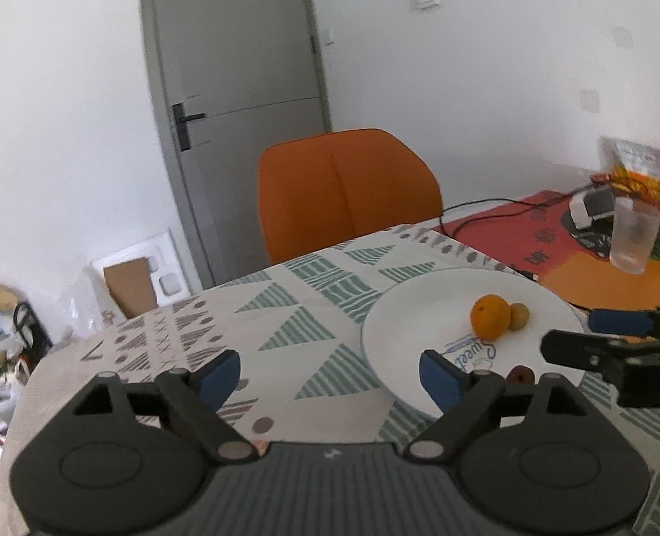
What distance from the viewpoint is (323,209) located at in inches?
29.59

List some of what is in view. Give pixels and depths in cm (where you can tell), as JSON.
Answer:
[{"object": "plastic cup", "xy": [633, 236]}, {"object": "orange chair", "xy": [344, 190], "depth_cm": 79.3}, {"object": "red fruit", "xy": [521, 374], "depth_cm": 21.4}, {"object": "plate", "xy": [423, 308], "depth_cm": 32.0}]

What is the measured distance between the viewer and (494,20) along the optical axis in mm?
630

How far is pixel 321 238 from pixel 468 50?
29.03 inches

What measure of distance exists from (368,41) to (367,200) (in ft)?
2.810

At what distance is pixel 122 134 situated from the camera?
1.207 m

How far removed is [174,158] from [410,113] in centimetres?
106.2

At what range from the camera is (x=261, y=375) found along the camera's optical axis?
289 millimetres

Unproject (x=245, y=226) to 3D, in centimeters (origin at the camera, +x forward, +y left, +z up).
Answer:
(164.7, 43.3, 21.5)

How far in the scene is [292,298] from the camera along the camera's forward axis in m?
0.404

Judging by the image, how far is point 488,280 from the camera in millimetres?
326

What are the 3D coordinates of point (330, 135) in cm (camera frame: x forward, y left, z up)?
(79.5, -0.1, 34.0)

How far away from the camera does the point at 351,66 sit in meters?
1.312

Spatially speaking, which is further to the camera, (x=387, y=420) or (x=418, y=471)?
(x=387, y=420)

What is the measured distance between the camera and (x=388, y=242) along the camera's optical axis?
1.687 ft

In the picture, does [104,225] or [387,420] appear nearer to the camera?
[387,420]

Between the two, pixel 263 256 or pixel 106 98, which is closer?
pixel 106 98

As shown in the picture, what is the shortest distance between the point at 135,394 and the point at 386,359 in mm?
207
